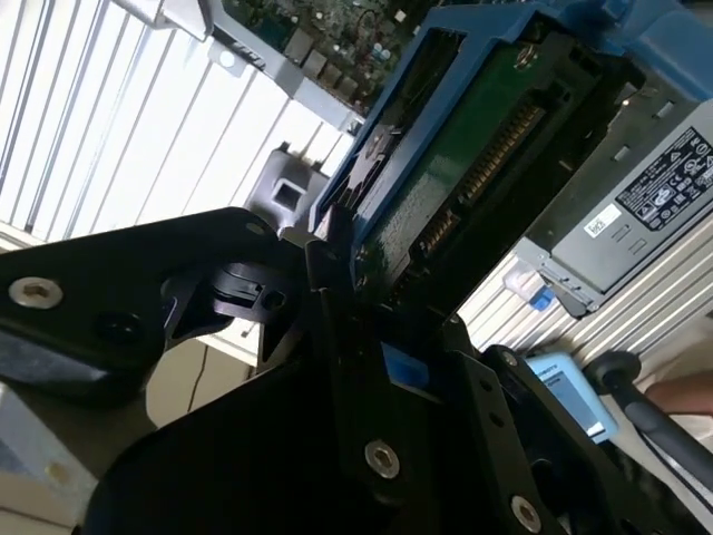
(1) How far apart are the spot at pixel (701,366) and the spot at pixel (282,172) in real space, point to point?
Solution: around 82.6 centimetres
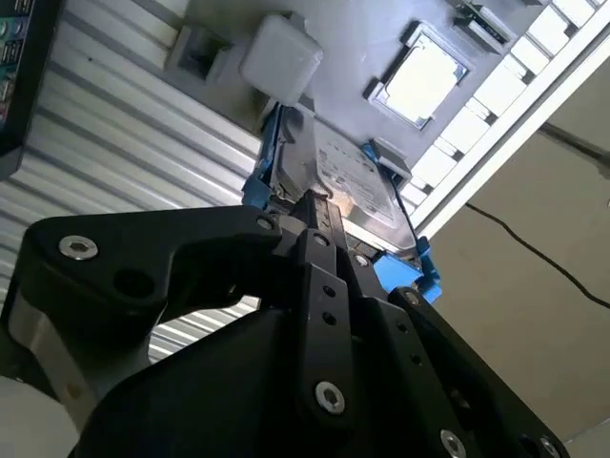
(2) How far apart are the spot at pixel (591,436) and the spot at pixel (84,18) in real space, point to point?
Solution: around 305.8 centimetres
